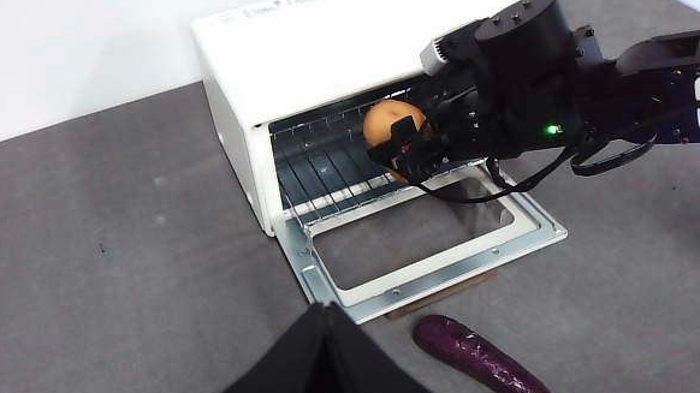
To make space for a caption beside the eggplant, away from the potato, should the image be padded on the right or left edge?
[A] left
[B] right
-> [B]
If the potato is struck on the side facing away from the eggplant, which way does it get knocked from the camera's view, left or right?
[A] left
[B] right
-> [B]
